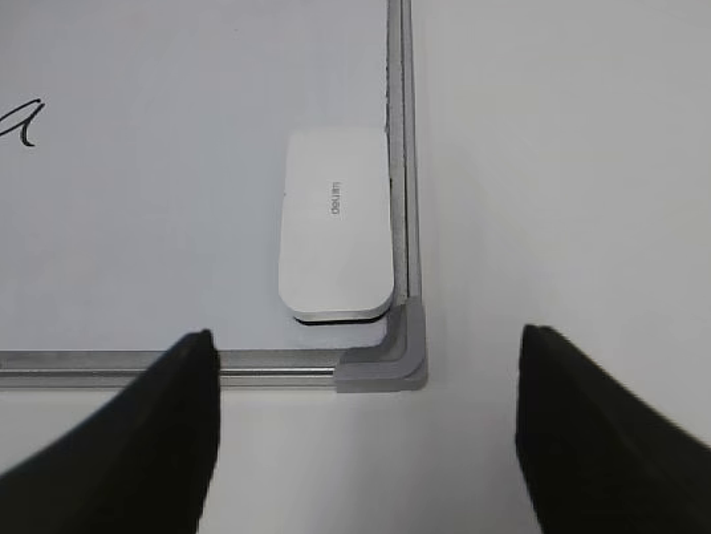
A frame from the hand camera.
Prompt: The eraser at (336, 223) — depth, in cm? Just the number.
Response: 37.3

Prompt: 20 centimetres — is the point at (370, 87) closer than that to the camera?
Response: nope

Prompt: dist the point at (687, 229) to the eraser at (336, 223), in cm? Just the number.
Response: 20.7

